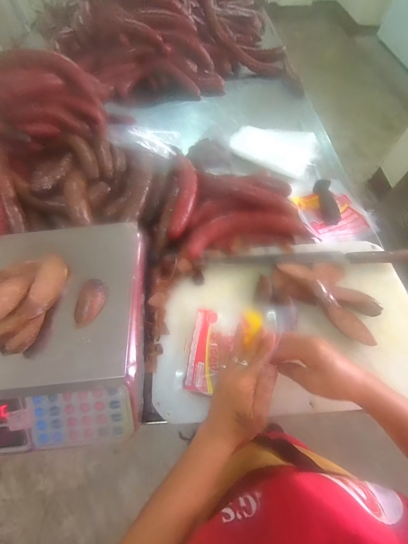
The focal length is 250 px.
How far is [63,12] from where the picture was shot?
106.5cm

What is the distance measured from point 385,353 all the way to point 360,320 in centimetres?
6.0

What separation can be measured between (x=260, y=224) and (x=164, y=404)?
1.181ft

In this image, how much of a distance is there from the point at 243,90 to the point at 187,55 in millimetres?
220

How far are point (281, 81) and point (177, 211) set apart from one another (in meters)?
0.781

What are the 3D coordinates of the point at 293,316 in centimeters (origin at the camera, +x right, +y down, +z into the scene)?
(15.4, 7.7, 42.9)

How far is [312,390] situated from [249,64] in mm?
1114

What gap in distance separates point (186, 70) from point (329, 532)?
111.9cm

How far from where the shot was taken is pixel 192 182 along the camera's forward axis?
51.6 cm

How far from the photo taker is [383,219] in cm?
155.5

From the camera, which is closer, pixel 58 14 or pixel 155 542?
pixel 155 542

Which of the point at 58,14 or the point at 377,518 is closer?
the point at 377,518

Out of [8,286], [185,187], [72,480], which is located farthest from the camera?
[72,480]

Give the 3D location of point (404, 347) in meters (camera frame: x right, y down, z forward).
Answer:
(0.322, 0.121, 0.401)

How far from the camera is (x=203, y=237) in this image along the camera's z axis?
486 millimetres

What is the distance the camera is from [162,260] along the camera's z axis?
451mm

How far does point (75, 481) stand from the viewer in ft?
3.302

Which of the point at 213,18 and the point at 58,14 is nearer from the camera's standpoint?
the point at 213,18

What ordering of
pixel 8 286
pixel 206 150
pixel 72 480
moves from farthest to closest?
pixel 72 480 > pixel 206 150 > pixel 8 286

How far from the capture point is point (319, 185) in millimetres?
601

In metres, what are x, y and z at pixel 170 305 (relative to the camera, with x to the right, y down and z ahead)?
(-0.059, 0.059, 0.438)

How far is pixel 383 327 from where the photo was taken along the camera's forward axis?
410 millimetres

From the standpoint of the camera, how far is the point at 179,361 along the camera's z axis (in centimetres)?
39.8
